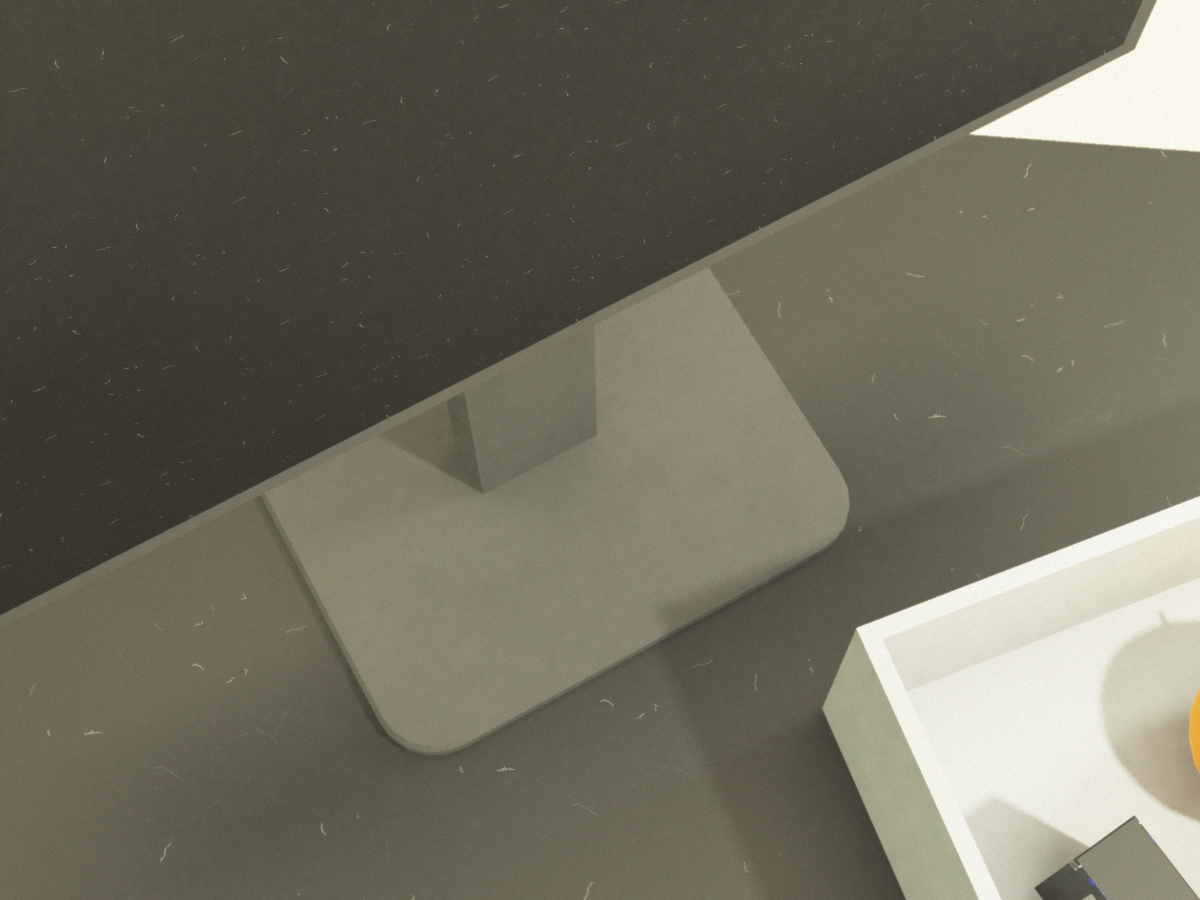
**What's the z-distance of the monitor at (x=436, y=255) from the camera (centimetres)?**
The monitor at (x=436, y=255) sits about 58.3 cm away.

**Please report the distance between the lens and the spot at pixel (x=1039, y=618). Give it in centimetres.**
Looks like 75.2 cm.

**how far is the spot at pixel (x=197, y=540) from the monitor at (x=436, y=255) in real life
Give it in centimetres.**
Approximately 28.1 cm.

